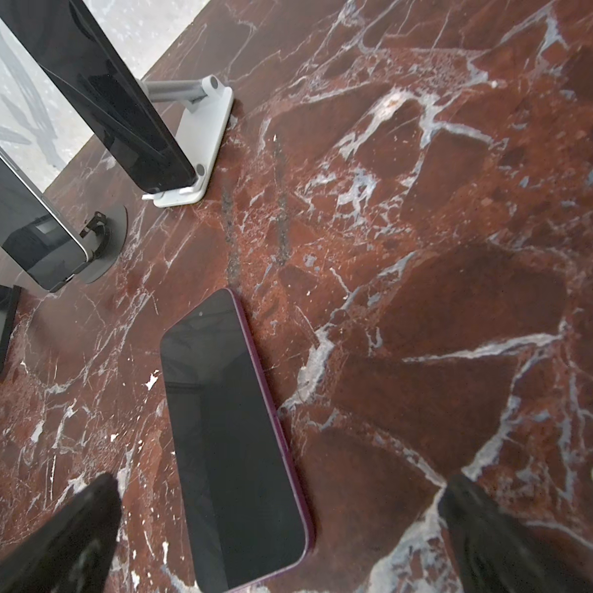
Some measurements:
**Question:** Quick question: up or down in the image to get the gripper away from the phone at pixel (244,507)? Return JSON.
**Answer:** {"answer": "up"}

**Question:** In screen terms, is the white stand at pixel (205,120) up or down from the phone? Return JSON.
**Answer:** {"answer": "up"}

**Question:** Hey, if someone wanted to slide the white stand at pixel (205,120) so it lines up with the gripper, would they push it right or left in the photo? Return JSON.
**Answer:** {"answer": "right"}

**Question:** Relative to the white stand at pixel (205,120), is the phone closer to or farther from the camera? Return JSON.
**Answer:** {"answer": "closer"}

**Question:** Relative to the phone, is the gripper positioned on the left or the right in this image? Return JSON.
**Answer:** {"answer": "right"}

